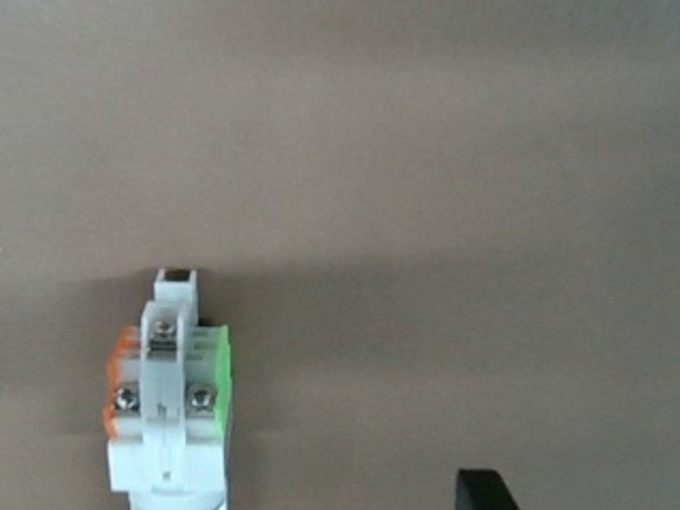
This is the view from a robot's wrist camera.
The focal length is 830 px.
- How far is the spot at 531,54 away from the red button at pixel 171,423? Report lengths in mm. Format: JSON
- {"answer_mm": 134}
- How far is the spot at 533,278 away from the spot at 197,372? Report lengths in mm. Format: JSON
- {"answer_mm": 101}
- How far is the spot at 623,372 away from the spot at 39,210? Report lengths in mm. Format: JSON
- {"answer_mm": 178}
- How far is the spot at 269,86 away from the spot at 175,137? Report lengths in mm. Format: JSON
- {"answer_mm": 29}
- How far does the camera sit from the spot at 269,86? Report lengths in mm. Format: JSON
- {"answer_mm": 217}
- For this image, determine the depth of the spot at 39,210. Report lengths in mm. Format: JSON
- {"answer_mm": 222}
- What's the camera depth reading for the spot at 623,372? Report lengths in mm. Format: JSON
- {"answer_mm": 259}
